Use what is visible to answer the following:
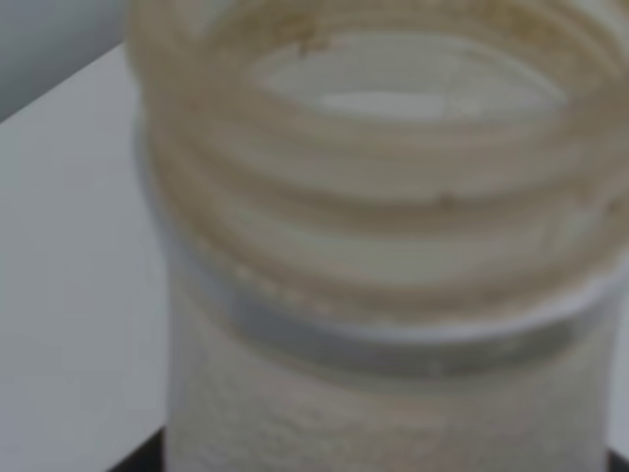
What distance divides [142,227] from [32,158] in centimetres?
6.8

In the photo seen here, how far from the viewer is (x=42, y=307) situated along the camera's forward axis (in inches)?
7.62

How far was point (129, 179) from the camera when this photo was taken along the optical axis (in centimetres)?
23.2

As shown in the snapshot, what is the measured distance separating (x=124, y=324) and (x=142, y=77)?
5.00 inches

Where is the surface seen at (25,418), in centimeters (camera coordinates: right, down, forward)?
(-8.0, 5.2, 16.8)

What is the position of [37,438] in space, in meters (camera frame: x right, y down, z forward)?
(-0.075, 0.056, 0.164)

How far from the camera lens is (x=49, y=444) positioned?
0.16m

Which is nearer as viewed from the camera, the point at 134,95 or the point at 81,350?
the point at 81,350

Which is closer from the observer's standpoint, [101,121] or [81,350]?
[81,350]

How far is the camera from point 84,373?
6.94 inches

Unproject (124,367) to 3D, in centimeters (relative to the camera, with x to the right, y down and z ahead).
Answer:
(-5.5, 3.9, 17.6)

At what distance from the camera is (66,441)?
16.3 centimetres

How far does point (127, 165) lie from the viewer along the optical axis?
9.36 inches

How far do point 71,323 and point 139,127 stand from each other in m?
0.10

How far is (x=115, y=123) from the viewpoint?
10.09 inches

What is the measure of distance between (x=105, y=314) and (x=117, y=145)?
85mm

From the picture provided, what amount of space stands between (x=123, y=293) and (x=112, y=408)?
0.04 m

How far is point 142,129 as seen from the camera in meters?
0.25

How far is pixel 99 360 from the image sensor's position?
17.8 cm

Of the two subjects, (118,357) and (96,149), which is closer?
(118,357)

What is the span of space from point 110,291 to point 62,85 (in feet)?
0.43
